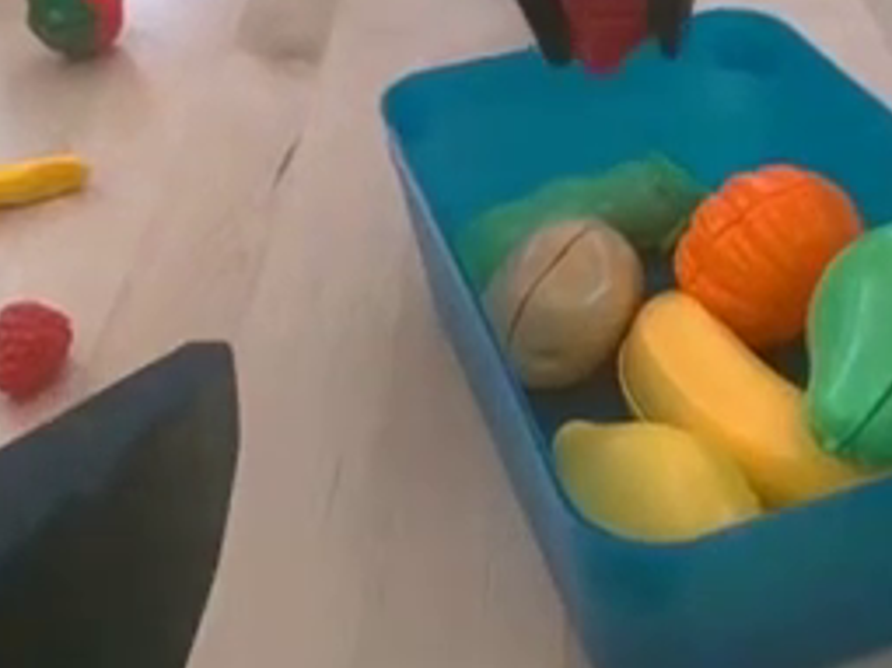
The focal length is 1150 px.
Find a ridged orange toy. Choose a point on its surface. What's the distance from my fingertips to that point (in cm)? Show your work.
Where the fingertips would meet: pixel (578, 431), depth ≈ 10.9 cm
Ridged orange toy: pixel (778, 222), depth ≈ 30.6 cm
Ahead = object depth - fingertip depth = 30.6 - 10.9 = 19.7 cm
Right of the fingertips ≈ 7.3 cm
Down from the fingertips ≈ -2.3 cm
Straight-line distance = √(ahead² + right² + down²) = √(19.7² + 7.3² + (-2.3)²) = 21.1 cm
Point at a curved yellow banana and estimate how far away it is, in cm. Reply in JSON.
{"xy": [701, 386], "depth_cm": 28.0}
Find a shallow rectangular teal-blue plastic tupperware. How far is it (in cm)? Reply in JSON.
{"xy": [718, 613], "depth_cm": 21.8}
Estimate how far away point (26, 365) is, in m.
0.339
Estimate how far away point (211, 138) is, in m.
0.465
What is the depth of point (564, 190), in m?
0.353
